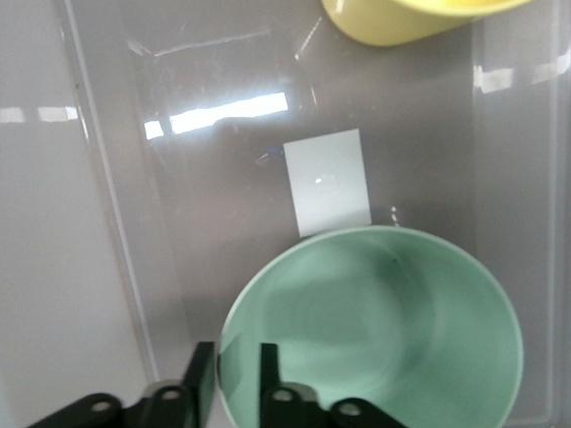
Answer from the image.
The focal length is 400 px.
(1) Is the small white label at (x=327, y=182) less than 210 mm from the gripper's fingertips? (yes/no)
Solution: Yes.
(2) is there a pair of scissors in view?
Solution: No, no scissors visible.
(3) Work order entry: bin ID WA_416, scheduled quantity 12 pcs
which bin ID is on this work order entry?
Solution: The bin ID on the work order is WA_416.
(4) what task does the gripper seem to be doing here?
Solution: It seems to be picking up or placing a green bowl in a clear plastic bin.
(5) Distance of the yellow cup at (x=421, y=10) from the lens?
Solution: Estimated at 93 mm.
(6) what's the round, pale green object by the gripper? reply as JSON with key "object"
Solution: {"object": "bowl"}
